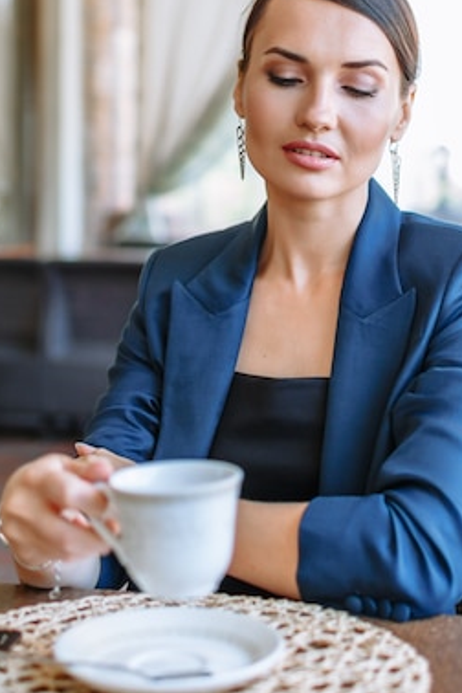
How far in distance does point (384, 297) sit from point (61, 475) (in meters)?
0.53

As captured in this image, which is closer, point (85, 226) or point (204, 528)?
point (204, 528)

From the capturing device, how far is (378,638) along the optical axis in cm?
109

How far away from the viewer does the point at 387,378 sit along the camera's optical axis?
143 cm

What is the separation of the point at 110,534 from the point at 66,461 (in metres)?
0.22

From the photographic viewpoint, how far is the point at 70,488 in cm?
108

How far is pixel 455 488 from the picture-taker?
3.98 feet

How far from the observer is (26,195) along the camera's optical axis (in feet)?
25.7

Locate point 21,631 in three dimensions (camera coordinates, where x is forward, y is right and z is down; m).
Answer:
(1.10, -0.18, 0.25)

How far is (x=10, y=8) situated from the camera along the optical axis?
753 centimetres

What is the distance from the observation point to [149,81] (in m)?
8.74

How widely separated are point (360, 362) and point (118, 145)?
24.2 feet

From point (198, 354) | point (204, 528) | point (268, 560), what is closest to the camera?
point (204, 528)

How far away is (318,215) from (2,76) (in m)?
6.28

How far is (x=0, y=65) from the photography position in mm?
7399

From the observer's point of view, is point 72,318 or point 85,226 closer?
point 72,318

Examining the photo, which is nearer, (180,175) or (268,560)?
(268,560)

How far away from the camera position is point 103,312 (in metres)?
5.80

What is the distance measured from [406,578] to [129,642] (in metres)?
0.28

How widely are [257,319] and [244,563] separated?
1.40ft

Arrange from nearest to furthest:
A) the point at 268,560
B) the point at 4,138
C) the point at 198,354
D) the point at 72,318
1. the point at 268,560
2. the point at 198,354
3. the point at 72,318
4. the point at 4,138

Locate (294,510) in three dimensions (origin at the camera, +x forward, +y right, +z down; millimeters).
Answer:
(1214, 62, 159)

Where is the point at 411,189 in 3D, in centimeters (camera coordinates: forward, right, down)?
(861, 126, -110)
